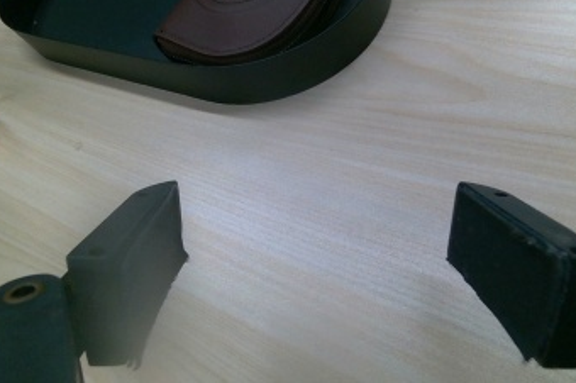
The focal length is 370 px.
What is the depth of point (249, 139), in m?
0.190
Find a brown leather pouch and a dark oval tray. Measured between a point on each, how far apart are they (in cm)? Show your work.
Brown leather pouch: pixel (241, 17), depth ≈ 18.7 cm
Dark oval tray: pixel (87, 19), depth ≈ 28.1 cm
Offset in the image plane ≈ 13.6 cm
Depth offset = 28.1 - 18.7 = 9.4 cm
Straight-line distance = sqrt(offset in the image plane^2 + depth offset^2) = sqrt(13.6^2 + 9.4^2) = 16.5 cm
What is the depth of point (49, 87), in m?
0.256
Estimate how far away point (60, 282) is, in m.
0.066
